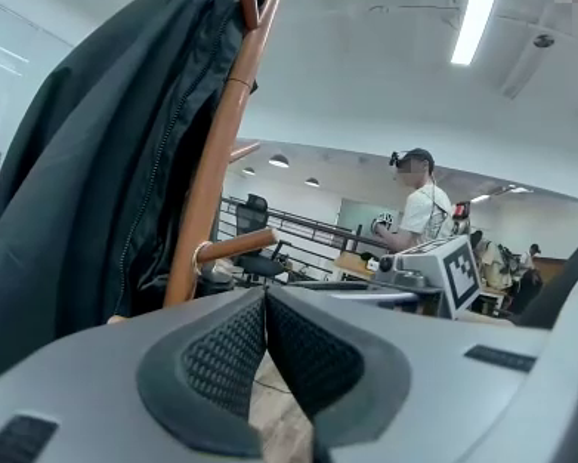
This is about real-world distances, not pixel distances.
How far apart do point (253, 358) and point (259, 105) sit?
169.77 inches

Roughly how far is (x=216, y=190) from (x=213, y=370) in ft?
0.635

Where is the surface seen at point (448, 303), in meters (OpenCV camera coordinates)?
(0.145, 0.071, 0.189)

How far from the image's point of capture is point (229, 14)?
0.566ft

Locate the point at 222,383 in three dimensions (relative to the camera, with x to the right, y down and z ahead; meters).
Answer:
(-0.023, 0.058, 0.077)

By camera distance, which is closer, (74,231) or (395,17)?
(74,231)

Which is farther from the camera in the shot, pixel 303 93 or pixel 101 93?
pixel 303 93

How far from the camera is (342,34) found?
2.375m

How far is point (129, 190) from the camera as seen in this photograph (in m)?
0.203

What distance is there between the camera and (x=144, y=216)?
0.209 metres

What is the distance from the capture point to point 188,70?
0.644 feet

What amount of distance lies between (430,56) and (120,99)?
3.753 metres

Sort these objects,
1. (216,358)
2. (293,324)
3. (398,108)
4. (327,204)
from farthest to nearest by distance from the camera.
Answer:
(327,204) > (398,108) > (293,324) > (216,358)

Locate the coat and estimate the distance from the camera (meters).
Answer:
(79, 172), 0.128 meters

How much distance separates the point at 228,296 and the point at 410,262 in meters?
0.206

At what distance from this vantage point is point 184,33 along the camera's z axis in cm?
18.2

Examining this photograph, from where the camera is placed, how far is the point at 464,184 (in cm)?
380.3

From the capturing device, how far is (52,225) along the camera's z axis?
11.7 centimetres
